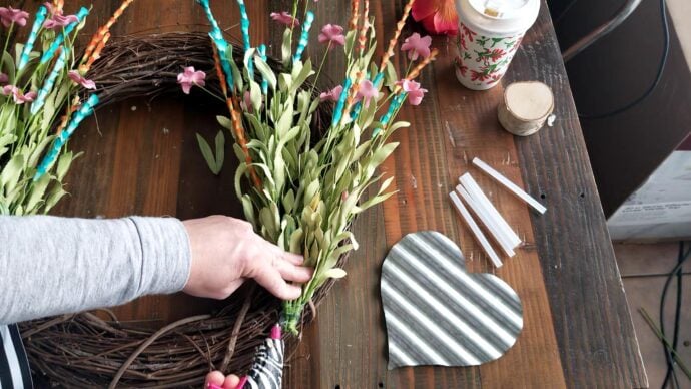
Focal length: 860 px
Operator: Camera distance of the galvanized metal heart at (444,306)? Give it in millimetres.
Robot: Seen from the camera, the galvanized metal heart at (444,306) lies at a depth of 988 mm.
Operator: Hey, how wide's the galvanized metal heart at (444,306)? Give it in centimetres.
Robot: The galvanized metal heart at (444,306) is approximately 17.3 cm in width.
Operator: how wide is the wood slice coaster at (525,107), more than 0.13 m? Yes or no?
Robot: no
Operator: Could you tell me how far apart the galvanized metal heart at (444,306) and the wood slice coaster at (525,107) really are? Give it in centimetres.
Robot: In the real scene, the galvanized metal heart at (444,306) and the wood slice coaster at (525,107) are separated by 25.8 cm, point to point.
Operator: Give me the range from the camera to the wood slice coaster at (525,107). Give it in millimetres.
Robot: Relative to the camera, the wood slice coaster at (525,107) sits at a depth of 1033 mm.
